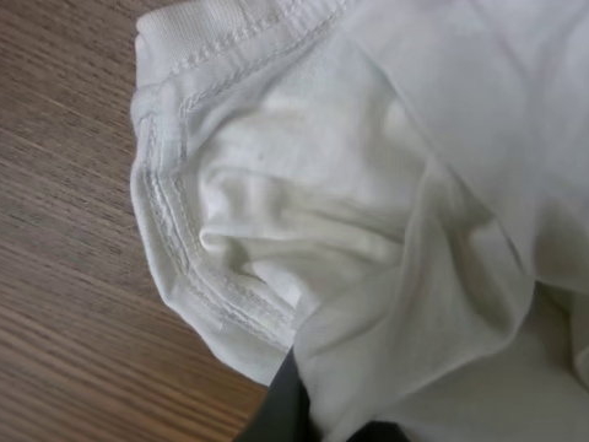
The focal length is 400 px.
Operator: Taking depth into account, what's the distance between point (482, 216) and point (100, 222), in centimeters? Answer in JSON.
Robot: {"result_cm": 11.2}
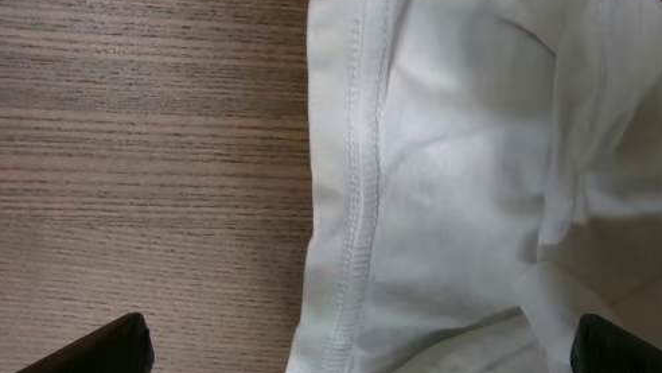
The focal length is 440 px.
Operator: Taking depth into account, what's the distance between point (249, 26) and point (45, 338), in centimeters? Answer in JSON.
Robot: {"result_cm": 12.4}
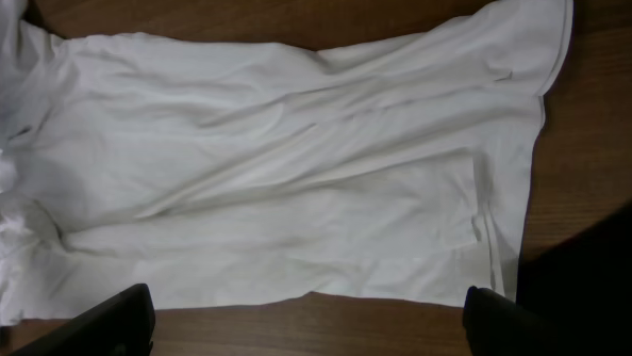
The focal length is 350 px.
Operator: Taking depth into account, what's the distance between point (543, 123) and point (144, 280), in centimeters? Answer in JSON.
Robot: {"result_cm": 39.1}
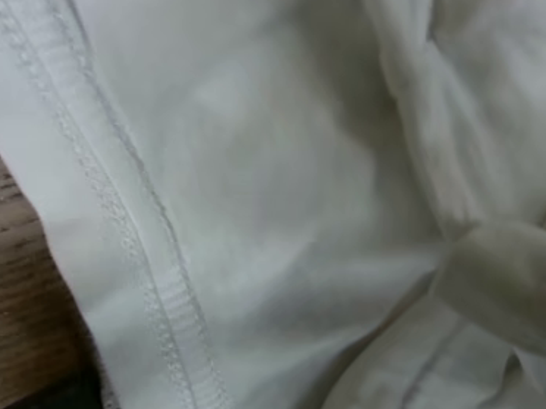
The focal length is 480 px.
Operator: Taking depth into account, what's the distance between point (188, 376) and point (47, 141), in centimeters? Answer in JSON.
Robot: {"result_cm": 5.6}
